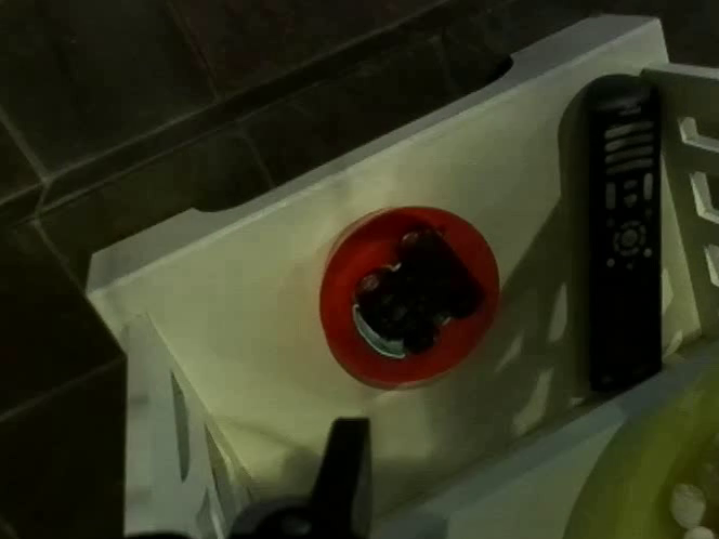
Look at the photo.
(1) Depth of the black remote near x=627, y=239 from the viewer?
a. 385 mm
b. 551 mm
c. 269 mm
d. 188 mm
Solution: b.
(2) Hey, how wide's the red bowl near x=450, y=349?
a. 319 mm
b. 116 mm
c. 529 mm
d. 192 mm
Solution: b.
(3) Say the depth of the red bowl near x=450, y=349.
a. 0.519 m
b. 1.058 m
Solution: a.
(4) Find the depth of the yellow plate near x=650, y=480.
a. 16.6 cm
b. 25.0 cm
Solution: b.
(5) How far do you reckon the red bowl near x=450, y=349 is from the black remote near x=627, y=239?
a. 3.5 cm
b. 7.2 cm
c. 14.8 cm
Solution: c.
